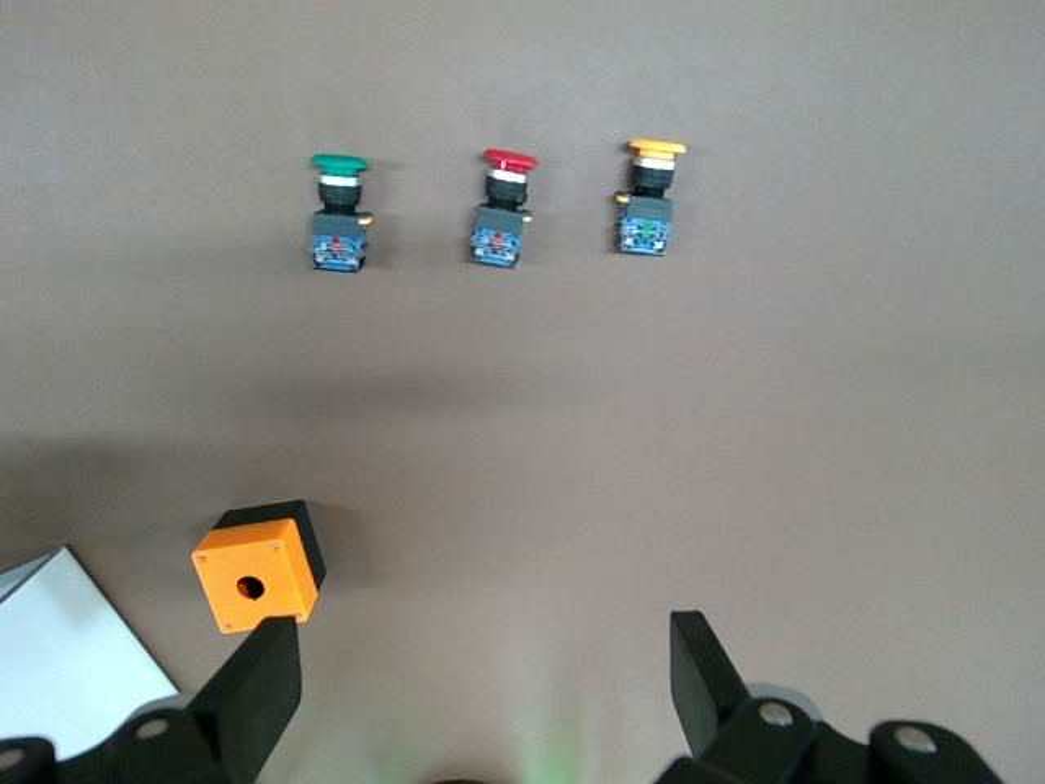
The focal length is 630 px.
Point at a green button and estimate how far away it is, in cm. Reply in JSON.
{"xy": [337, 209], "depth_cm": 44.0}
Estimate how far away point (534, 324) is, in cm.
49.4
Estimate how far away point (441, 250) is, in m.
0.472
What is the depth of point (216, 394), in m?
0.502
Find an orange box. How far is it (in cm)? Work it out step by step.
Location: (255, 574)
Opposite edges: (200, 579), (320, 557)
Size in pixels = √((320 - 200)² + (579 - 557)²) = 122 px
Actual size ≈ 9.2 cm
Distance = focal length · actual size / size in pixels = 630 · 9.2 / 122 = 47.5 cm
